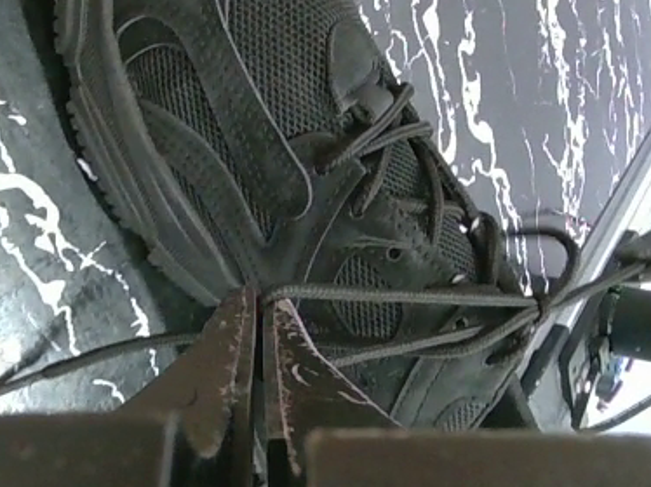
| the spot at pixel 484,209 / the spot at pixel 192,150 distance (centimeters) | 28.4 |
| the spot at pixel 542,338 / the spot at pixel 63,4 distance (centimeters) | 45.1 |
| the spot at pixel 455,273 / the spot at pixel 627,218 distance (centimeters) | 54.2 |
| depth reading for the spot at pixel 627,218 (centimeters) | 67.4 |
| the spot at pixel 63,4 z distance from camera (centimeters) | 17.9 |
